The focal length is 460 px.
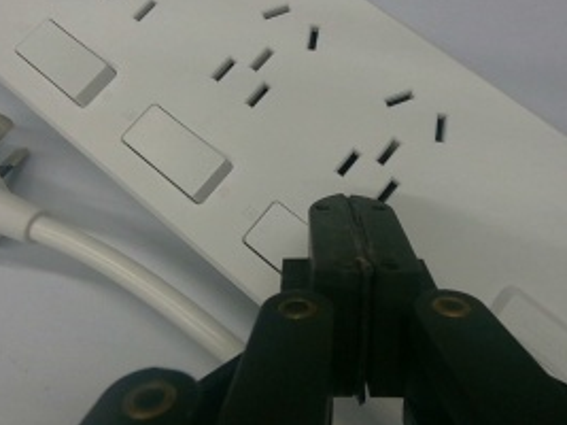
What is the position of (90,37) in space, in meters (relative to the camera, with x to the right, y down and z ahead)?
(-0.056, -0.051, 0.135)

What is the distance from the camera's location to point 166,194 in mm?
122

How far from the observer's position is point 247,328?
0.448 ft

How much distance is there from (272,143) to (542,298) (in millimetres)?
77

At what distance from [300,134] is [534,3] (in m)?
0.101

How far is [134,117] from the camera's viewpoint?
12.8 cm

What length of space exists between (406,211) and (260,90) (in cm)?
5.2

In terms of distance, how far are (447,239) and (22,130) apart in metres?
0.139

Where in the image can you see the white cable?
(122,273)

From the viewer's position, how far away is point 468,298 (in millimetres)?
71

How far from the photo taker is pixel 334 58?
12.8cm

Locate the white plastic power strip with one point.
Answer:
(304, 92)

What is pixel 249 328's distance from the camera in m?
0.136

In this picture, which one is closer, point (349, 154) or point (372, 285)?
point (372, 285)

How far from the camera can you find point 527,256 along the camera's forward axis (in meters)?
0.110

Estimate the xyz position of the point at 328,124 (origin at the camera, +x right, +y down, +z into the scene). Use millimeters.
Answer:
(12, -24, 123)

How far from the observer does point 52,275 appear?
14.5 centimetres

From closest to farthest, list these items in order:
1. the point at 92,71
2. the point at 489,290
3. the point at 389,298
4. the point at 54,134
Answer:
the point at 389,298 → the point at 489,290 → the point at 92,71 → the point at 54,134

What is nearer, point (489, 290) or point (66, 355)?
point (489, 290)
